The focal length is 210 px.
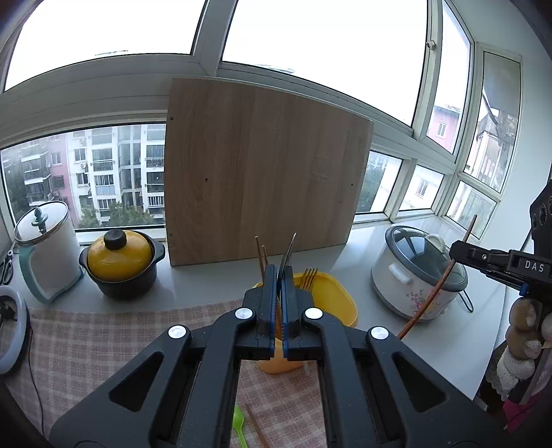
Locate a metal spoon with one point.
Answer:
[289, 248]

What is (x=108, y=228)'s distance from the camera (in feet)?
1.505

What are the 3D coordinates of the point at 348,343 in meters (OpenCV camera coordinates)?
(0.025, 0.044, 0.062)

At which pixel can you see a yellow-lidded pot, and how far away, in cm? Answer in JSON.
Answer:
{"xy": [121, 265], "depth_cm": 30.3}

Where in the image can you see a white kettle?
(48, 248)

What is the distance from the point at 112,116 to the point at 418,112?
1.108 meters

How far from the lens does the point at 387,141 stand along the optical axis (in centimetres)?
65.5

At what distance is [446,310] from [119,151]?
1.020 metres

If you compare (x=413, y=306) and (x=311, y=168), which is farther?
(x=311, y=168)

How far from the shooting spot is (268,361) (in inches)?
9.96

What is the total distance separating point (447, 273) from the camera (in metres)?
0.154

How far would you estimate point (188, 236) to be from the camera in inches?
17.55

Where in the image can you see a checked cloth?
[104,341]

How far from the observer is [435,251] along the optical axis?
16.51 inches

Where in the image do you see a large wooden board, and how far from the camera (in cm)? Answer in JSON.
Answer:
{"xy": [262, 172], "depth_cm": 46.7}

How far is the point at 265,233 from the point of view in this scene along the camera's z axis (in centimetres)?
53.5

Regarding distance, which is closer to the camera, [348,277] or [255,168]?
[255,168]

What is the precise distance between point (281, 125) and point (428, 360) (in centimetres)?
64.1

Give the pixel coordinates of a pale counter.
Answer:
(459, 331)

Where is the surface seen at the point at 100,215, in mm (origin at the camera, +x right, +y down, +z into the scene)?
(-489, -7, 439)

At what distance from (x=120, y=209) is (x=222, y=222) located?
304 mm

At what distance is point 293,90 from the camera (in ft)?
1.569

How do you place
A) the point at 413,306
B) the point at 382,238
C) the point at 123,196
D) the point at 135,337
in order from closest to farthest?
the point at 135,337, the point at 413,306, the point at 123,196, the point at 382,238
